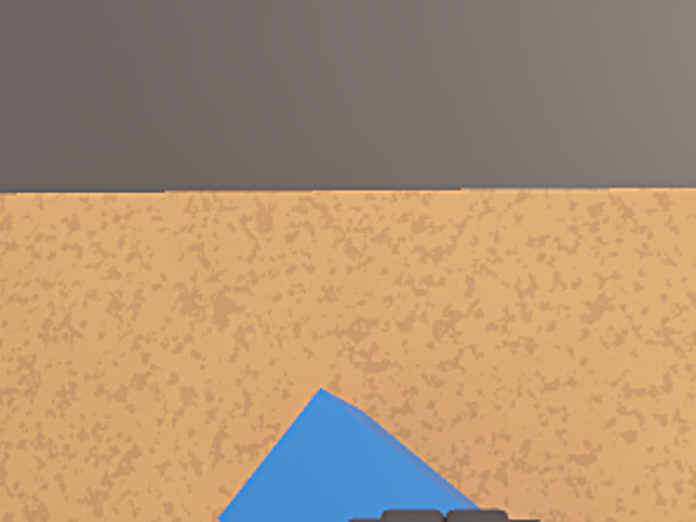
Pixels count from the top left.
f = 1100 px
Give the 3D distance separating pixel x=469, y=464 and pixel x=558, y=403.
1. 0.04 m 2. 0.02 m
2

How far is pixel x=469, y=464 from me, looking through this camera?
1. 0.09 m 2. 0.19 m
2

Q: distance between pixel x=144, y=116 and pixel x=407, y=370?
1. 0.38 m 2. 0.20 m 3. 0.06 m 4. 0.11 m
4

